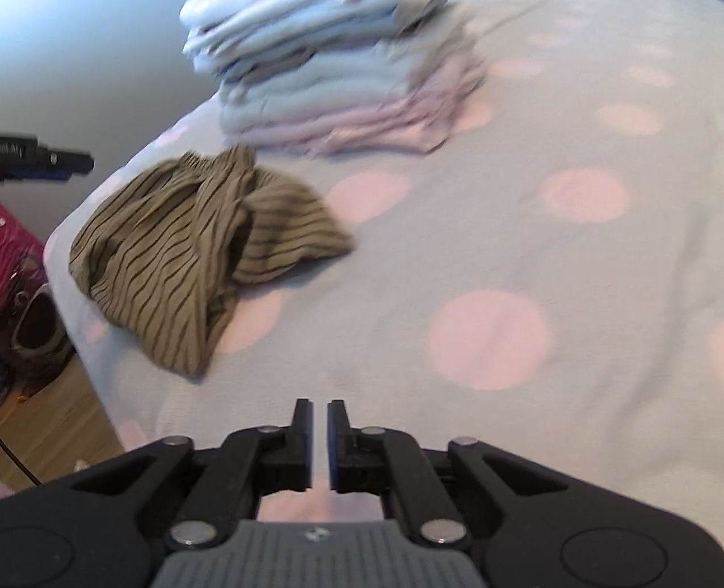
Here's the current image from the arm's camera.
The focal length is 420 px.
How long would a straight line from pixel (157, 55) to pixel (650, 232) be (meters)? Return JSON. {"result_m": 1.605}
How long would a straight line from pixel (592, 228) to pixel (148, 339) be (meters)? Return JSON. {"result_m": 0.337}
How long would a straight line from pixel (537, 441) to pixel (160, 92) be (meters)? Return JSON. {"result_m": 1.620}
Pixel (160, 92) closer than 0.7 metres to the lens? Return JSON. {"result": false}
Pixel (650, 232) nearer to the lens than pixel (148, 339)? Return JSON. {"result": true}
What's the distance to pixel (157, 55) from the camera position (meters)? Return JSON. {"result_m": 1.247}
